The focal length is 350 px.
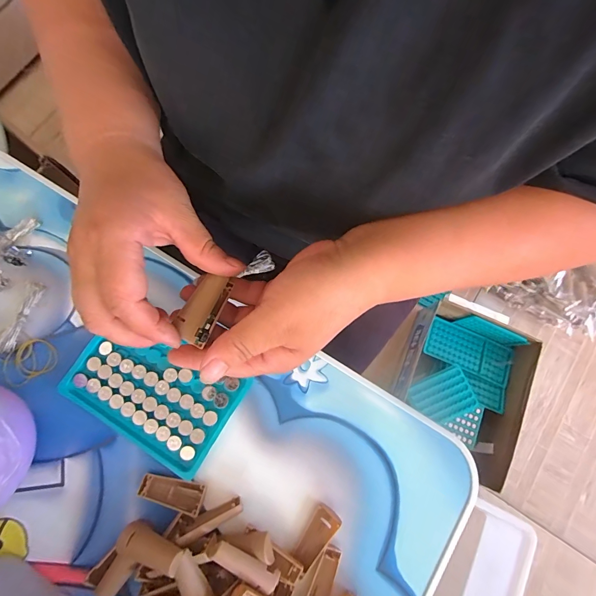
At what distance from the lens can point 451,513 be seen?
27.3 centimetres

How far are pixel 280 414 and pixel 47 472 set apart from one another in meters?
0.188

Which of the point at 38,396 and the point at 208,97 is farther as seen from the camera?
the point at 38,396

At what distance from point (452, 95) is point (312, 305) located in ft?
0.391

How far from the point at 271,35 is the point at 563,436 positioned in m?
0.982

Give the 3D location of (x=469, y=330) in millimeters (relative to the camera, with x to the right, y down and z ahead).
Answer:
(393, 75, 793)

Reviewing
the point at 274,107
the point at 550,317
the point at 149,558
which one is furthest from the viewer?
the point at 550,317

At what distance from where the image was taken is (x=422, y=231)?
0.208m

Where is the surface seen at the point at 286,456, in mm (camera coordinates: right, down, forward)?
(-10, 128, 280)

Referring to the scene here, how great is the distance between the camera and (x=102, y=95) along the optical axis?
0.769 feet

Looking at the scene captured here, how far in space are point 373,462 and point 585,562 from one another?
0.827 meters

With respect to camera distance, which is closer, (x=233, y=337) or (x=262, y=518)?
(x=233, y=337)

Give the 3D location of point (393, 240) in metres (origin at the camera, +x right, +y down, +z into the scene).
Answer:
(0.058, -0.035, 0.209)

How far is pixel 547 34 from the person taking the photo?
0.429 ft

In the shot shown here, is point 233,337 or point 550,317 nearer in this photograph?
point 233,337

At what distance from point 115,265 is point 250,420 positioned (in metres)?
0.162

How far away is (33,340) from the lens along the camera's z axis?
295mm

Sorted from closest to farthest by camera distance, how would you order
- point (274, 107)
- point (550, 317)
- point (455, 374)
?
point (274, 107) → point (455, 374) → point (550, 317)

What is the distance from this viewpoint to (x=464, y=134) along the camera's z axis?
0.543 ft

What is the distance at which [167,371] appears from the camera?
28.1 centimetres

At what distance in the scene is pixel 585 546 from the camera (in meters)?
0.743

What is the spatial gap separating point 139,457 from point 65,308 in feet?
0.467

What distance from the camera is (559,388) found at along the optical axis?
0.814 m
